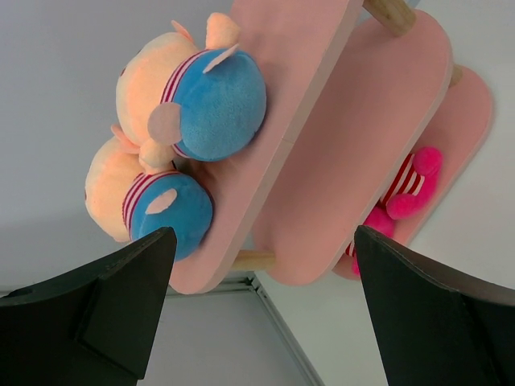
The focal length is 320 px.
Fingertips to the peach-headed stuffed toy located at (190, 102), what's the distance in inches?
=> 4.8 in
